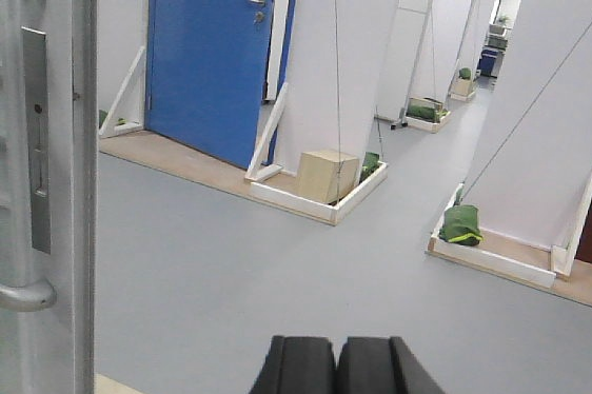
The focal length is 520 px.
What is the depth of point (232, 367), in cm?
158.3
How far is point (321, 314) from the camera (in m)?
1.929
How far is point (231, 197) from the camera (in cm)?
275.6
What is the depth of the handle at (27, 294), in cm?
50.0
